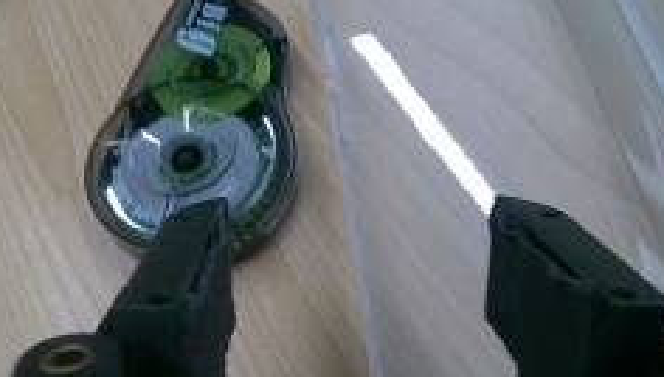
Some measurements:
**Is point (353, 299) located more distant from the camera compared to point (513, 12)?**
No.

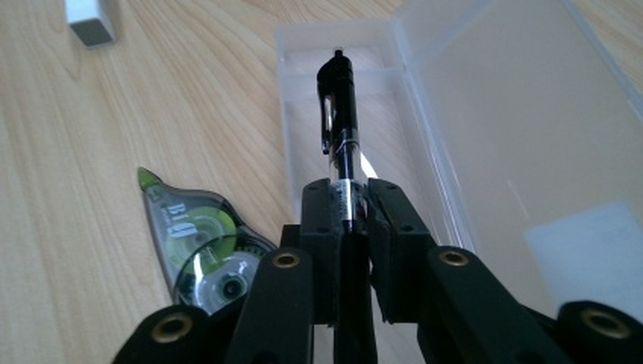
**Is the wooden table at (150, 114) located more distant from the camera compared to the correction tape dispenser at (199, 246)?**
Yes.

